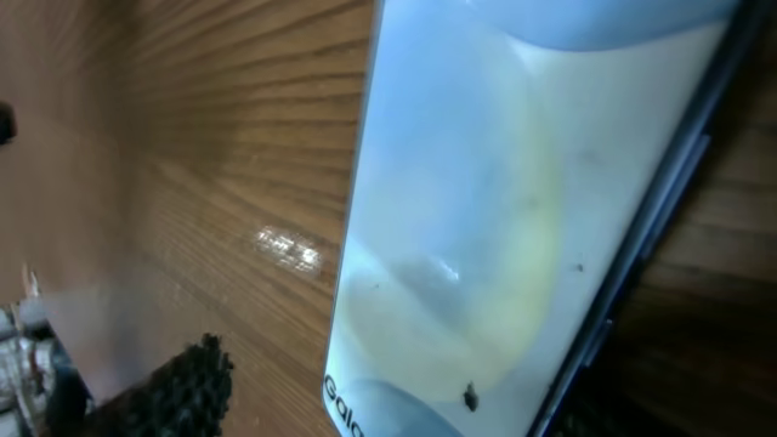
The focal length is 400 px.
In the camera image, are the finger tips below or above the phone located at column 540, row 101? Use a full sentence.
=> The finger tips appear below the phone located at column 540, row 101 in the camera image.
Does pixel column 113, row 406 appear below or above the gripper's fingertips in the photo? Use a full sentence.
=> Pixel column 113, row 406 appears below the gripper's fingertips in the photo.
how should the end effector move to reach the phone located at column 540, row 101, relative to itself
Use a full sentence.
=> The hand-frame displacement from the fingertips to the phone is 3.0cm to the right, 6.0cm up and 0.7cm forward.
